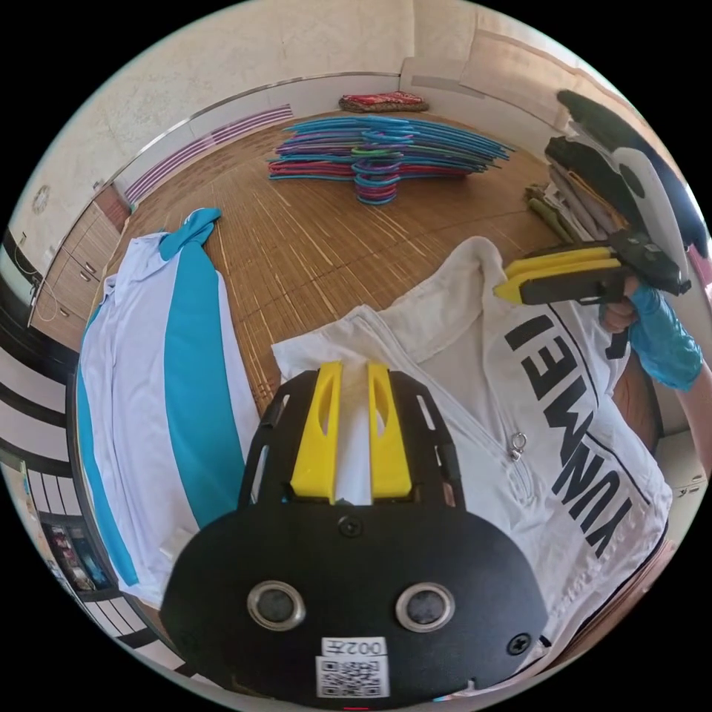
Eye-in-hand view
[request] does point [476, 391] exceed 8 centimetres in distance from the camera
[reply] Yes
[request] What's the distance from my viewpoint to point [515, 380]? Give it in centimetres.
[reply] About 17 centimetres
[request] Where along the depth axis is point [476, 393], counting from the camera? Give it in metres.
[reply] About 0.17 metres
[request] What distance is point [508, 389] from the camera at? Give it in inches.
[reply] About 7 inches
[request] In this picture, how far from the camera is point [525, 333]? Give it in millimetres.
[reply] About 186 millimetres
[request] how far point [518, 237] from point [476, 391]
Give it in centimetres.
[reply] About 31 centimetres
